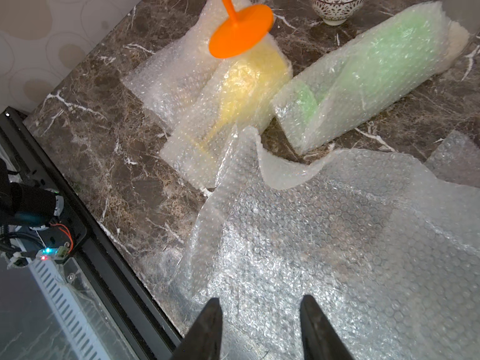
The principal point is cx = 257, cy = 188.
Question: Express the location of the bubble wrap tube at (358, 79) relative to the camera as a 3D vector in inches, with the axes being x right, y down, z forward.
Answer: [5.0, -5.1, 10.6]

